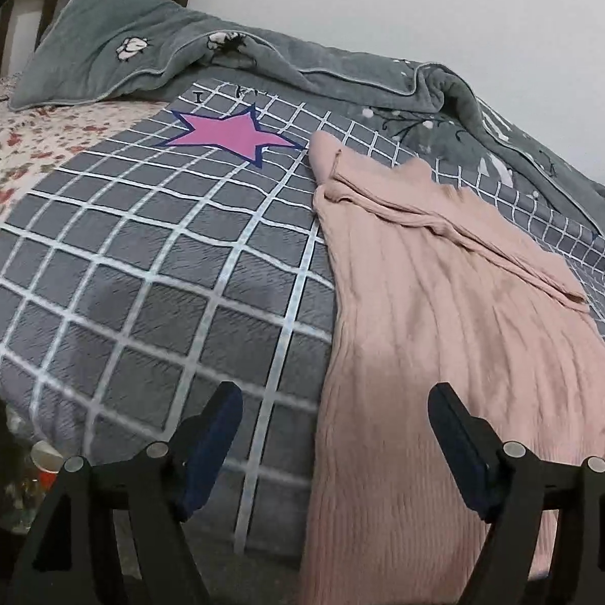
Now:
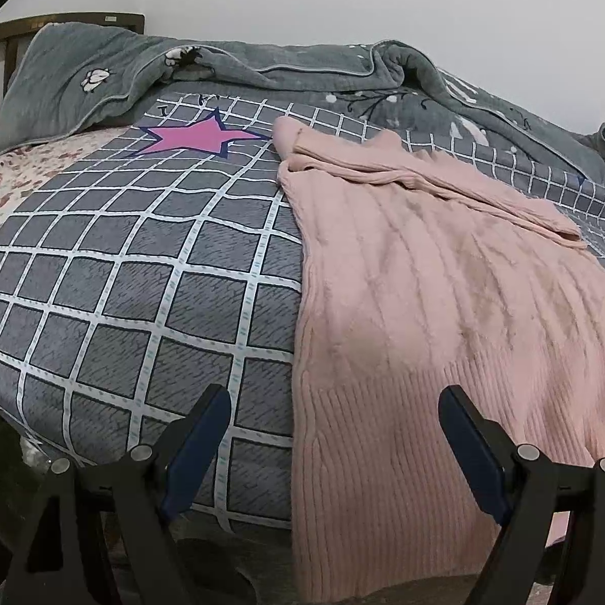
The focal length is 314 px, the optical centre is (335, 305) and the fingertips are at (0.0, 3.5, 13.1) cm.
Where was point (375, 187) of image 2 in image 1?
[405, 229]
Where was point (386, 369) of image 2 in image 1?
[401, 434]
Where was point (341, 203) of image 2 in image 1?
[374, 246]
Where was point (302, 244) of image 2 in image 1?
[335, 291]
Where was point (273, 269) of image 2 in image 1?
[307, 317]
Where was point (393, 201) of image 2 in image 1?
[421, 248]
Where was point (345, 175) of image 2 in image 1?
[379, 212]
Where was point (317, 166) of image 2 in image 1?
[353, 198]
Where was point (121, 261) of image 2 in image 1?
[151, 280]
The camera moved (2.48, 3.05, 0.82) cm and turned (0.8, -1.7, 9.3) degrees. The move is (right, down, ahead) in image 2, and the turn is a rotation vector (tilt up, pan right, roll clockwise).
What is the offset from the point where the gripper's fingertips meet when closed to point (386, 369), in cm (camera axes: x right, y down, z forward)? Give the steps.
In image 1: (401, 434)
Lens distortion: too large to triangulate
Estimated depth ≈ 13.6 cm
Right of the camera = (x - centre x) × depth / focal length = (386 - 335) × 13.6 / 314 = 2.2 cm
Down from the camera = (y - centre y) × depth / focal length = (369 - 305) × 13.6 / 314 = 2.8 cm
Offset = (right, down, depth) - fingertips = (2.2, 2.8, 13.6) - (0.0, 3.5, 13.1) = (2.2, -0.7, 0.5) cm
Between the fingers? maybe
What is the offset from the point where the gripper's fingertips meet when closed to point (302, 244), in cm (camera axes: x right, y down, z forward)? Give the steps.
In image 1: (335, 291)
Lens distortion: small
With the camera's turn undone = (335, 291) rotated by (-0.8, 1.7, -9.3) degrees = (342, 295)
Disparity in y = 295 - 244 = 51 px
Pixels from centre = 295 - 305 = -10 px
Depth = (focal length × move down - pixels from centre × move ahead) / disparity = (314 × 3.05 - (-10) × 0.82) / 51 = (957.7 - (-8.2)) / 51 = 965.9 / 51 = 18.9 cm
Right of the camera ≈ -2.1 cm
Down from the camera ≈ -3.8 cm
Offset = (right, down, depth) - fingertips = (-2.1, -3.8, 18.9) - (0.0, 3.5, 13.1) = (-2.1, -7.3, 5.8) cm
Between the fingers? no
